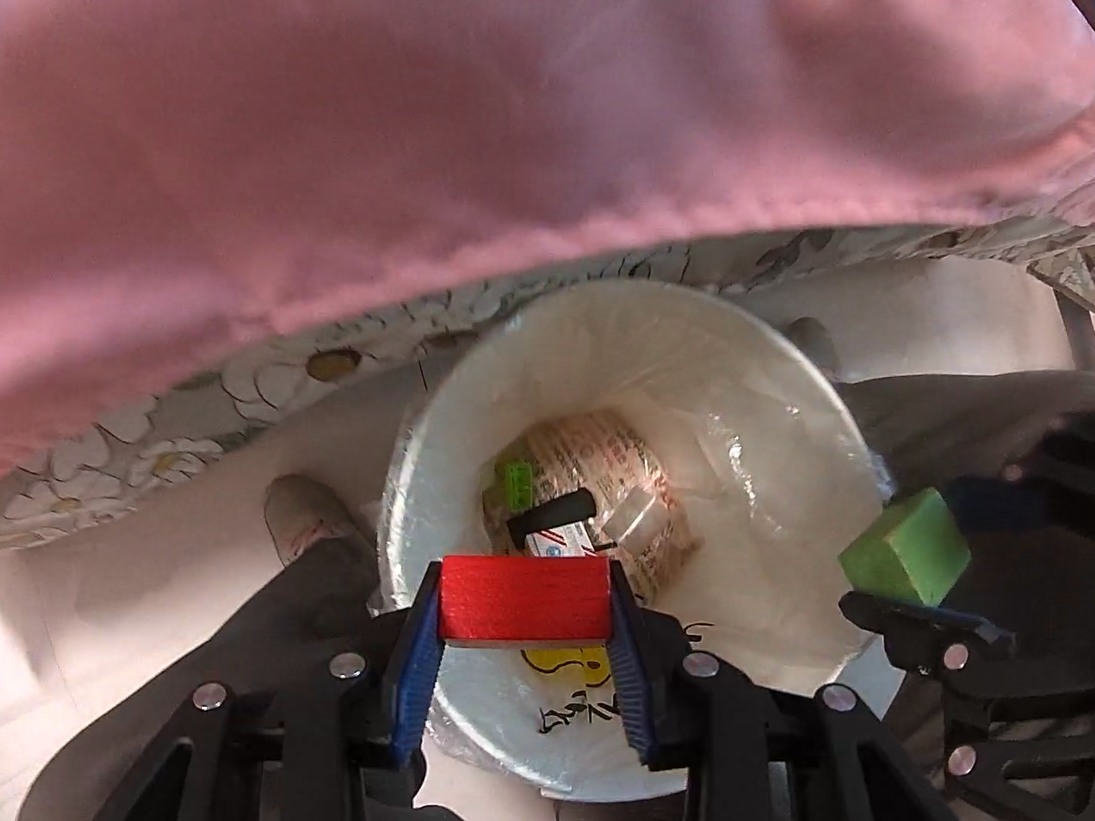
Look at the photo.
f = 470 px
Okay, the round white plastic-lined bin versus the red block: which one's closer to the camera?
the red block
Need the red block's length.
about 1.5 inches
